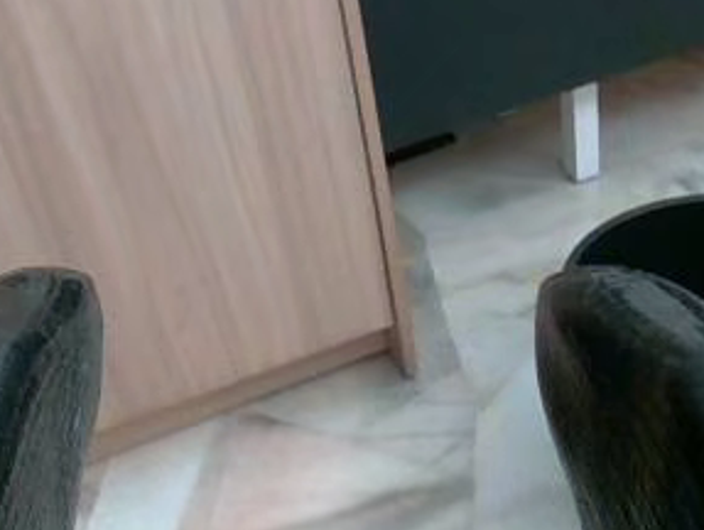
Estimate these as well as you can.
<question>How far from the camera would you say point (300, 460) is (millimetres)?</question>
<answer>Its depth is about 1108 millimetres.</answer>
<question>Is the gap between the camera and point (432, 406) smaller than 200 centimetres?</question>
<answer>Yes.</answer>
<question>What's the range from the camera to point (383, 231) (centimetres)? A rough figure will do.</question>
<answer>I'd estimate 106 centimetres.</answer>
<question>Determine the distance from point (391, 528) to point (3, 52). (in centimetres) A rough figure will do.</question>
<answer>Around 59 centimetres, point to point.</answer>
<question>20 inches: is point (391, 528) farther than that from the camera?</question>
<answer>Yes.</answer>
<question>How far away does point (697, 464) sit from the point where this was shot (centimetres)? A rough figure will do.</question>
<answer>Estimated at 7 centimetres.</answer>
